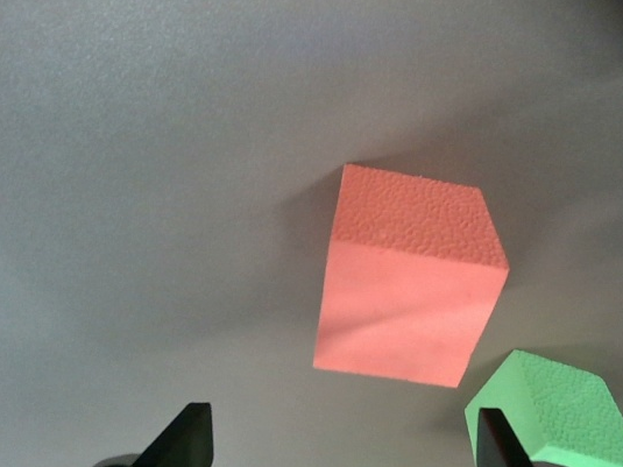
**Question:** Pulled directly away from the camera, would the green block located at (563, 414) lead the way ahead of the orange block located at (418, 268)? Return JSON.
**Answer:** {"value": "yes"}

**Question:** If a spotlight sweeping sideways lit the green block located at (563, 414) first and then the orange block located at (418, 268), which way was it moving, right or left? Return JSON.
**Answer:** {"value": "left"}

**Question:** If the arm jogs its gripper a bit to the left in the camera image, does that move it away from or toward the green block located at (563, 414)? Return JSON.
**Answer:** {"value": "away from"}

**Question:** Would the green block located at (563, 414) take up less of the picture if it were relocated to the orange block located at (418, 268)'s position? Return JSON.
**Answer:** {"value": "no"}

